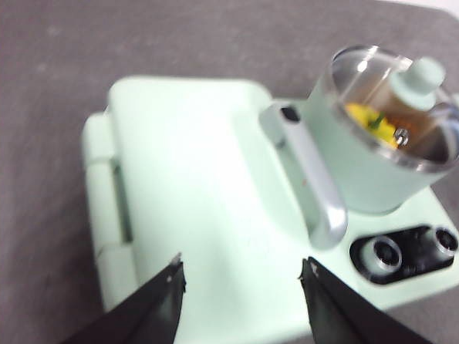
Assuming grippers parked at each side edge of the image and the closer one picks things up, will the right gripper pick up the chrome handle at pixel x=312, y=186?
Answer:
yes
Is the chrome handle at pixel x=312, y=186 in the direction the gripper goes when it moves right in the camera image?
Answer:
yes
